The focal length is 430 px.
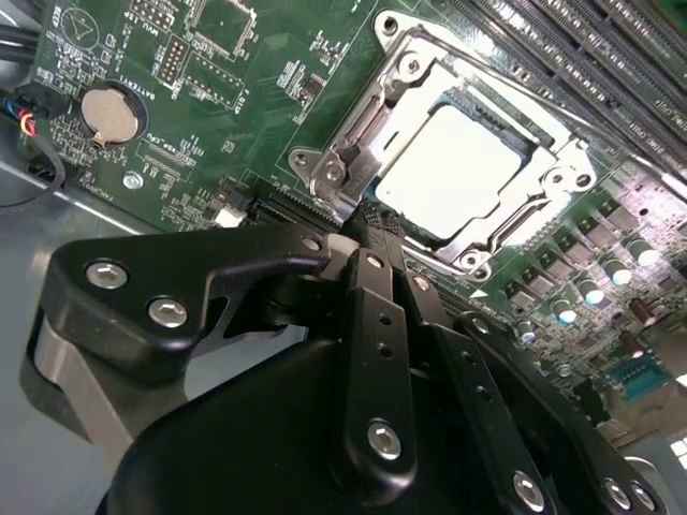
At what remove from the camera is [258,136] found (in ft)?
0.523

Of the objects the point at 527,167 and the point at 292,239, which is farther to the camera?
the point at 527,167

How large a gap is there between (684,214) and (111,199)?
0.235 meters

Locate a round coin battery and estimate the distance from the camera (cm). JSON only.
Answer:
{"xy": [113, 114], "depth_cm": 15.1}

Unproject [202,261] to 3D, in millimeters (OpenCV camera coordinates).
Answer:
(-28, 1, 85)

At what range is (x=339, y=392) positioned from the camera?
71 mm

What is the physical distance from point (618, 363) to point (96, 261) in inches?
9.63

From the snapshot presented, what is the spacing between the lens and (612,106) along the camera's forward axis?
147 millimetres

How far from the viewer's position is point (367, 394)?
7.0 cm

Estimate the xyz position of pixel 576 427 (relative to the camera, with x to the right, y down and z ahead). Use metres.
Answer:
(0.051, 0.037, 0.091)

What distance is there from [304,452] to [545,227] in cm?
15.0

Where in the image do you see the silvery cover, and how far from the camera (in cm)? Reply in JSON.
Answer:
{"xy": [558, 177], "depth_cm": 15.8}

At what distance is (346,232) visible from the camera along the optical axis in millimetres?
157

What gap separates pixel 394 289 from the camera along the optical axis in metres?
0.125

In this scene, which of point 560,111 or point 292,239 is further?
point 560,111

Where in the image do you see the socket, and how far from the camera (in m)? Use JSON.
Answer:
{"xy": [354, 133], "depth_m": 0.151}

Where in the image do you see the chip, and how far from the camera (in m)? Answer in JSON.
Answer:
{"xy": [448, 171], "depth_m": 0.156}

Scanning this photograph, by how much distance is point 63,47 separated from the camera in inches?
5.69

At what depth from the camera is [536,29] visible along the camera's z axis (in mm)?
133

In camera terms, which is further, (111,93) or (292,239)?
(111,93)

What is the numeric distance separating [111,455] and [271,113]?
0.122 meters
